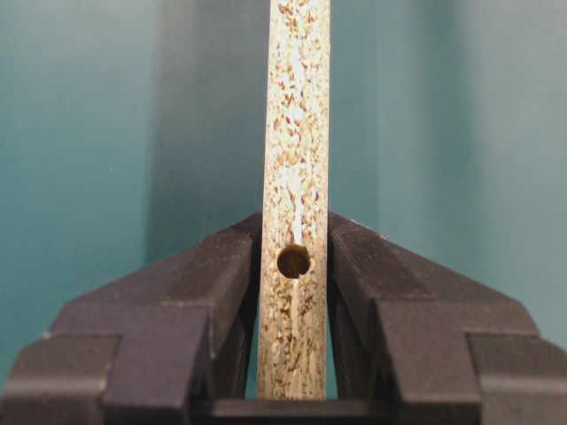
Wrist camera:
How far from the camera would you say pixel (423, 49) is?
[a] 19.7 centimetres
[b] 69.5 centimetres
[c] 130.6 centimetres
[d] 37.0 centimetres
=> [a] 19.7 centimetres
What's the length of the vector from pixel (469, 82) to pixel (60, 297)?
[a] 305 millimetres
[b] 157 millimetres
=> [b] 157 millimetres
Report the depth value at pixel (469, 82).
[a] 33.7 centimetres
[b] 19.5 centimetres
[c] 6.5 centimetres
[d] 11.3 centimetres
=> [b] 19.5 centimetres
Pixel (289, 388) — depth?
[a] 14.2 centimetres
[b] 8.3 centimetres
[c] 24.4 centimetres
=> [a] 14.2 centimetres
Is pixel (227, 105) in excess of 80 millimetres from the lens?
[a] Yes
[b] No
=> [a] Yes
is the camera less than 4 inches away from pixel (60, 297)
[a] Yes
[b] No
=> [b] No
